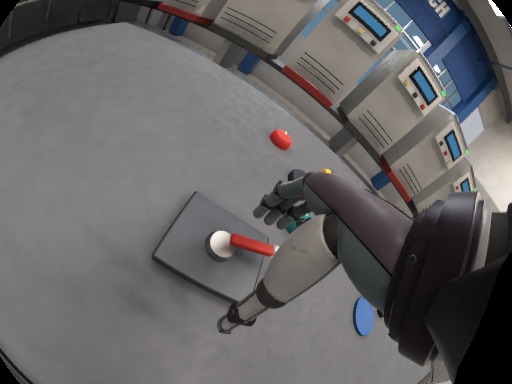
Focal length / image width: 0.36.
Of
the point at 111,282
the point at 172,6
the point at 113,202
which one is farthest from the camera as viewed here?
the point at 172,6

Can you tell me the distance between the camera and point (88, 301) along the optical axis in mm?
116

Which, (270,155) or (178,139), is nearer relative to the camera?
(178,139)

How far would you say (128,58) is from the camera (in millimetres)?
369

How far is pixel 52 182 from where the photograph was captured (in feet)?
0.47

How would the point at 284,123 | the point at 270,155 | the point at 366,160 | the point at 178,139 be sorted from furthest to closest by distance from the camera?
1. the point at 366,160
2. the point at 284,123
3. the point at 270,155
4. the point at 178,139

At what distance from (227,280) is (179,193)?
0.481ft

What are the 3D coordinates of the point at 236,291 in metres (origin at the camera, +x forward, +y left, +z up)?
(0.209, 0.025, -0.127)

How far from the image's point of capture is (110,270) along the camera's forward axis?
0.15 meters

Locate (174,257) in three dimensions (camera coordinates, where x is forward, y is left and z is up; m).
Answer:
(0.191, 0.096, -0.077)

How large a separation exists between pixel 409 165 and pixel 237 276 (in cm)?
238.9

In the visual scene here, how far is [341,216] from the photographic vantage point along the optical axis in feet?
0.24

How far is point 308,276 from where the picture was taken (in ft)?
0.26

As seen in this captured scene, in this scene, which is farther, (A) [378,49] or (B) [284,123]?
(A) [378,49]

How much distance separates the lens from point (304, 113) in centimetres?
381.2

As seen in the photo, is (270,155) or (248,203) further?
(270,155)

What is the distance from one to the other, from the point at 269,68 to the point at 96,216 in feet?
13.71

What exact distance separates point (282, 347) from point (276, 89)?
4252 mm

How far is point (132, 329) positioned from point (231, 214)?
0.694 ft

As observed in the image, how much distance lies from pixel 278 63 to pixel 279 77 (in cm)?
198.4

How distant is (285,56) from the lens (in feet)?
10.05

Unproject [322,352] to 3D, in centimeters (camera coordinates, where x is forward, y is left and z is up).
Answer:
(22.9, -12.2, -29.4)

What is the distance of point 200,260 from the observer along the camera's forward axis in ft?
0.68
